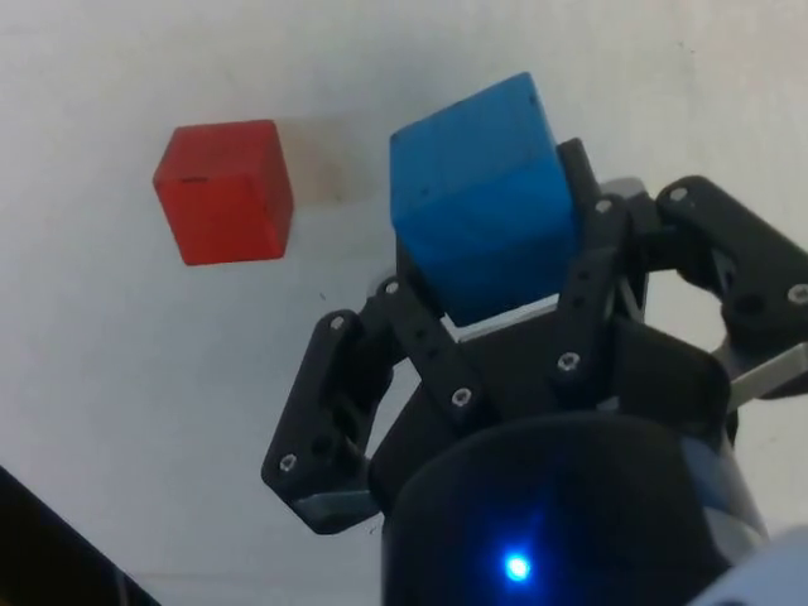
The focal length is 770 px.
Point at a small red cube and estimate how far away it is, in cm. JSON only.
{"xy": [222, 188], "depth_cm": 34.4}
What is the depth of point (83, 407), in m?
0.53
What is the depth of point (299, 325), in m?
0.47
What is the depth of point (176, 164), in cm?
35.2
